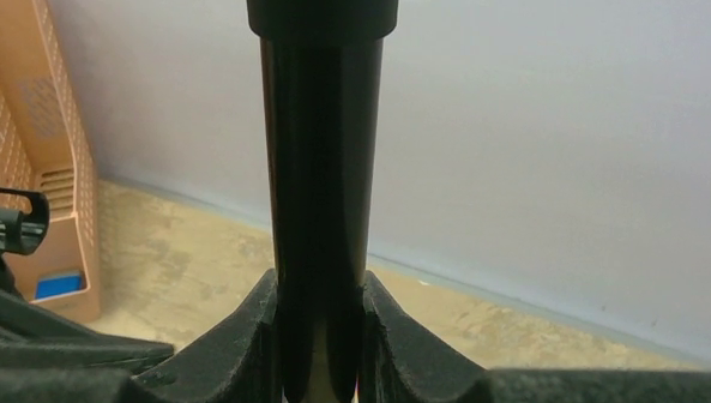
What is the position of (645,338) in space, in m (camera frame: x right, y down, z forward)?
(0.298, 0.141, 0.542)

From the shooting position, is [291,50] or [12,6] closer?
[291,50]

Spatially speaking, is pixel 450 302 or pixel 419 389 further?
pixel 450 302

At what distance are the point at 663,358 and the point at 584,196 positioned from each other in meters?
0.183

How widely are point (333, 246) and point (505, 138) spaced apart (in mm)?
439

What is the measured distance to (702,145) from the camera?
1.457ft

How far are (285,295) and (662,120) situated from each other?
0.441 m

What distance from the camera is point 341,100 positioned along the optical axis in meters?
0.081

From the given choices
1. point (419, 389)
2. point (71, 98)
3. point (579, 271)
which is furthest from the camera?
point (71, 98)

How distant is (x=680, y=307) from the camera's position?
51.8 centimetres

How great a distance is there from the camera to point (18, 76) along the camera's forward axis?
0.628m

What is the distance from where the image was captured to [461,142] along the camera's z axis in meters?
0.524

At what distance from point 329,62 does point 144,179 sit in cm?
71.4

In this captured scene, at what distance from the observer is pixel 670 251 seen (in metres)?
0.496

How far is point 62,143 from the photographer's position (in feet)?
2.255

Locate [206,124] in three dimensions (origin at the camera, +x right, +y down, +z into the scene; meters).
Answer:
(-0.184, -0.095, 0.637)

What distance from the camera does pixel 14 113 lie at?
64.8 cm

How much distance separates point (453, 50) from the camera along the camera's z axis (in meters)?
0.485

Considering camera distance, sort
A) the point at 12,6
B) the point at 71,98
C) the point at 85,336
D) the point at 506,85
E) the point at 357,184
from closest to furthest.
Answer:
the point at 357,184 → the point at 85,336 → the point at 506,85 → the point at 12,6 → the point at 71,98

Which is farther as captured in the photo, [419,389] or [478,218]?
[478,218]

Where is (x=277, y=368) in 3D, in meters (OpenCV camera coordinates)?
(-0.018, 0.038, 0.116)

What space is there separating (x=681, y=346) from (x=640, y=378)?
60.5 cm

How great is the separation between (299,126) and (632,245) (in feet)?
1.663
